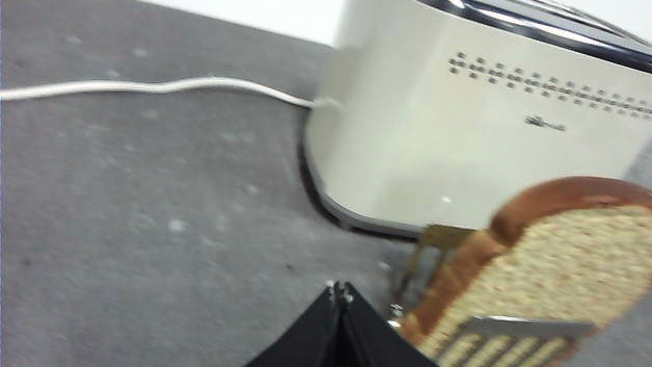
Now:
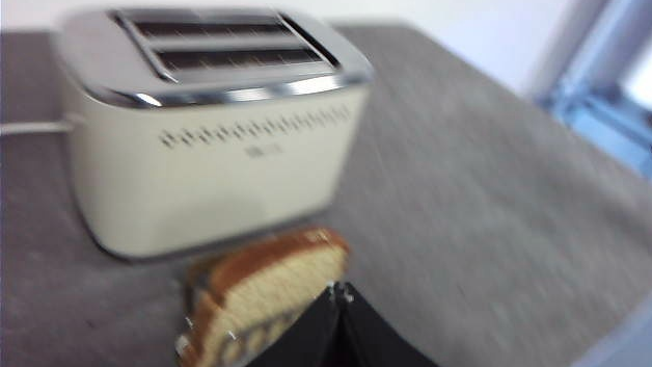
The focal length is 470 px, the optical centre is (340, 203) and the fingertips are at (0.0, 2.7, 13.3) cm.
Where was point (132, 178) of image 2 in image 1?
[395, 104]
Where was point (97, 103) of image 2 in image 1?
out of view
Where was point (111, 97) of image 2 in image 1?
out of view
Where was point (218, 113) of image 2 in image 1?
[521, 49]
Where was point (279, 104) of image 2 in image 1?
[589, 65]
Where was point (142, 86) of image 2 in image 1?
out of view
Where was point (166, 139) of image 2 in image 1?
[454, 61]
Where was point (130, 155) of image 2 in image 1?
[406, 71]
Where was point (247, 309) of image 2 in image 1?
[526, 274]
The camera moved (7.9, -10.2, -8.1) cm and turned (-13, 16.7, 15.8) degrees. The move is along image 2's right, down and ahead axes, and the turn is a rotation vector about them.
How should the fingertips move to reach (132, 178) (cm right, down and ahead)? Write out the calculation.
Same point in image 1: (395, 104)
Lens distortion: small
Corrected for the turn = (395, 104) rotated by (13, -16.7, -15.8) degrees = (209, -10)
Parallax in y = -10 − 178 = -188 px
Pixels from centre = -10 − 203 = -213 px
Depth = (focal length × move down − pixels from centre × move ahead) / parallax = (470 × (-10.2) − (-213) × (-8.1)) / (-188) = (-4794 − 1725.3) / (-188) = -6519.3 / (-188) = 34.7 cm
Right of the camera ≈ -15.2 cm
Down from the camera ≈ -1.8 cm
Offset = (right, down, depth) − fingertips = (-15.2, -1.8, 34.7) − (0.0, 2.7, 13.3) = (-15.2, -4.5, 21.4) cm
Between the fingers? no
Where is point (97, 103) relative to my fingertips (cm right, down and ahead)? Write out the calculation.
Same point in image 1: out of view, so can't triangulate
Depth by eye ≈ 30.9 cm
Right of the camera ≈ -15.8 cm
Down from the camera ≈ -6.5 cm
Offset = (right, down, depth) − fingertips = (-15.8, -6.5, 30.9) − (0.0, 2.7, 13.3) = (-15.8, -9.2, 17.6) cm
Between the fingers? no
